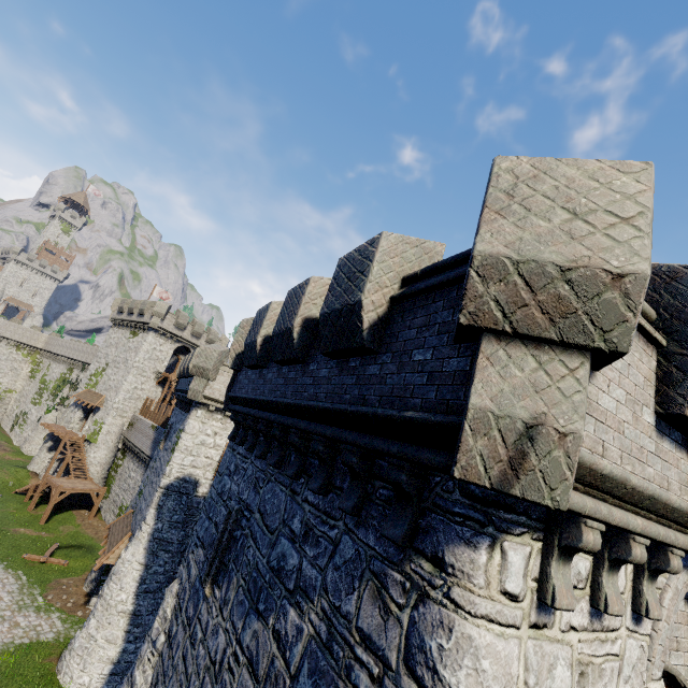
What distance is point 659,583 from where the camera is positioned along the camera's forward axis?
457cm

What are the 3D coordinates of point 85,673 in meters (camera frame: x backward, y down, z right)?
(-16.02, 15.34, -12.04)

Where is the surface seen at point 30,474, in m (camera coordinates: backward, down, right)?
(-38.81, 14.74, -35.36)

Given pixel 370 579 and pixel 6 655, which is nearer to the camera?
pixel 370 579

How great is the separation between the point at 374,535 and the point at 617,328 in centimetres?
339

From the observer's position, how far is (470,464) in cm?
294

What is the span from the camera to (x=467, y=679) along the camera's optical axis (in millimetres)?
2873

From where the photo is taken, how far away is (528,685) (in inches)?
121

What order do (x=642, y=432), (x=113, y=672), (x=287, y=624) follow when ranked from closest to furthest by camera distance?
1. (x=642, y=432)
2. (x=287, y=624)
3. (x=113, y=672)

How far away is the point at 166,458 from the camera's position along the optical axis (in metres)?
20.9

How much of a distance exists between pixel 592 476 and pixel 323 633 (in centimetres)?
365

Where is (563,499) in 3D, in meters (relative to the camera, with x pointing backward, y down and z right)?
(-2.73, 1.23, 1.74)

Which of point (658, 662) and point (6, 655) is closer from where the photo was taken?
point (658, 662)

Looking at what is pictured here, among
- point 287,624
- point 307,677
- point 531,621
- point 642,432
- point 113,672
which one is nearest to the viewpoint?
point 531,621

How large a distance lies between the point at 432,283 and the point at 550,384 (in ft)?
6.19

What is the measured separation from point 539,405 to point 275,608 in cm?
507

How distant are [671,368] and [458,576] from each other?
332cm

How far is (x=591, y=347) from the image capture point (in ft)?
9.46

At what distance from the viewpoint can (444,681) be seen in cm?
294

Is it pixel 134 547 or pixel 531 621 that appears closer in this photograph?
pixel 531 621

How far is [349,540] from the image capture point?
4.54m

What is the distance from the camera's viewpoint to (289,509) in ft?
20.2

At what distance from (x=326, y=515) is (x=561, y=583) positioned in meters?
3.04
